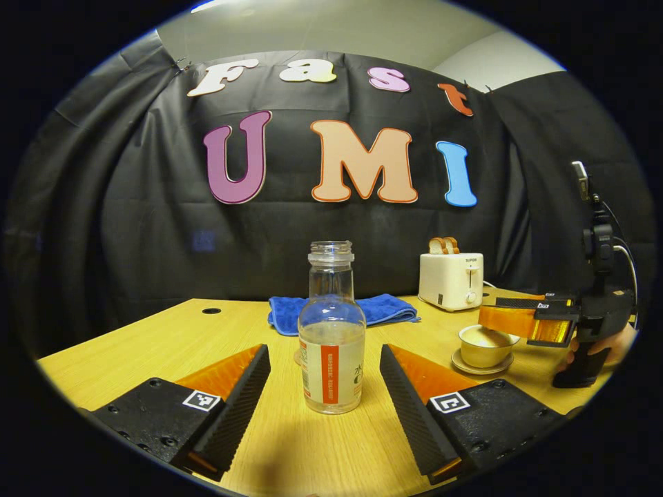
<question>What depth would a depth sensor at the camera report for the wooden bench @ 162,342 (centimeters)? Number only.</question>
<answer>27.9</answer>
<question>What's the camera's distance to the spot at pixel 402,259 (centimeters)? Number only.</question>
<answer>64.5</answer>
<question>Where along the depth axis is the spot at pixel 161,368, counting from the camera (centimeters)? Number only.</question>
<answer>19.7</answer>
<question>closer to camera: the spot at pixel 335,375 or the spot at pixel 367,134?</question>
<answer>spot at pixel 335,375</answer>
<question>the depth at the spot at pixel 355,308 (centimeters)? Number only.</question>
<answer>16.9</answer>
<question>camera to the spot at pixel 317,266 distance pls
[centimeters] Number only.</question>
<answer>17.3</answer>
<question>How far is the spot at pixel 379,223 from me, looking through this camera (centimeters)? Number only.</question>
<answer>62.9</answer>
